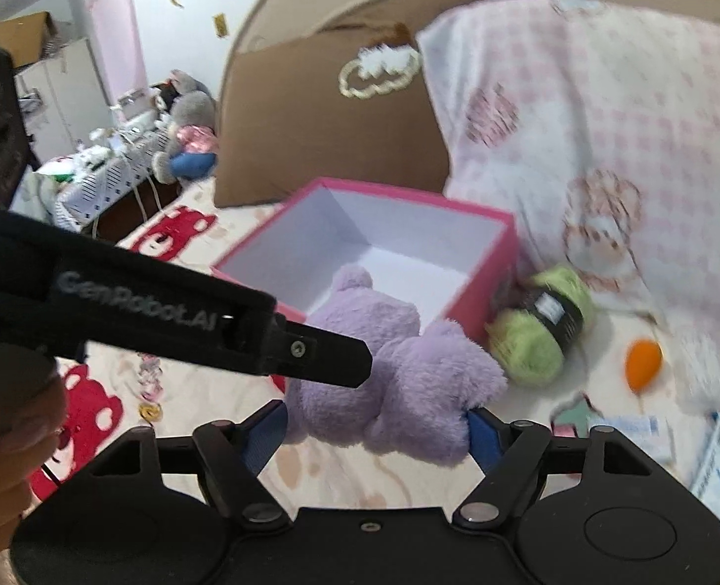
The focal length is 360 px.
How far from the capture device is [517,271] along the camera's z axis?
0.34 metres

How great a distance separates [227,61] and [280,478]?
2.977ft

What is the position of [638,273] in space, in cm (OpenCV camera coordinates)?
(25.2, -2.3, 26.7)

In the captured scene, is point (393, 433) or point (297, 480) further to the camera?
point (297, 480)

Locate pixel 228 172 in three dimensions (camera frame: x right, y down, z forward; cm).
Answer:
(-25.0, -23.2, 64.8)

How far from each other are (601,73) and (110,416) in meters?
0.64

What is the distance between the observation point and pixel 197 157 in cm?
98.6

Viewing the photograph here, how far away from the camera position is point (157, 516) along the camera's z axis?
0.05 m

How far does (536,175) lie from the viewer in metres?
0.32

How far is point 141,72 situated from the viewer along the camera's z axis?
1.22m

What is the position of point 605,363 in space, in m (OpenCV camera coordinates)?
(0.214, 0.058, 0.267)

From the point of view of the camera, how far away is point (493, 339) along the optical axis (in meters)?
0.27

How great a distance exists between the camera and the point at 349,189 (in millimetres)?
420

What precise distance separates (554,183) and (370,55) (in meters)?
0.31

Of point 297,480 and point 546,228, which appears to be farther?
point 546,228

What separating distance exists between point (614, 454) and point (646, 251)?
0.932ft

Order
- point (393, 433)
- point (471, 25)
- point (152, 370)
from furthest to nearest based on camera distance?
point (152, 370)
point (471, 25)
point (393, 433)

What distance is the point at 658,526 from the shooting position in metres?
0.04

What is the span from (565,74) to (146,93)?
1436 millimetres

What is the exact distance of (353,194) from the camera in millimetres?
422

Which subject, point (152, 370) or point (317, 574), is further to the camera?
point (152, 370)

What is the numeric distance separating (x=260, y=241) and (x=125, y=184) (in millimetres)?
928

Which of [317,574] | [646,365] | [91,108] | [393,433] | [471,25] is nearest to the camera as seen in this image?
[317,574]
